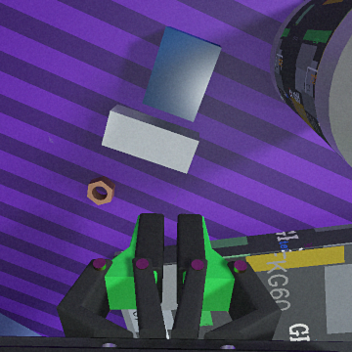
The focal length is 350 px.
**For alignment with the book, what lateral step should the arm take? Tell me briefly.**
Roughly 10.0 cm right for the book.

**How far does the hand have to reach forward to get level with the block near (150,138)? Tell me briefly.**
Approximately 6.6 cm.

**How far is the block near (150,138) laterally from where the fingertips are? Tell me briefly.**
It's 1.2 cm left.

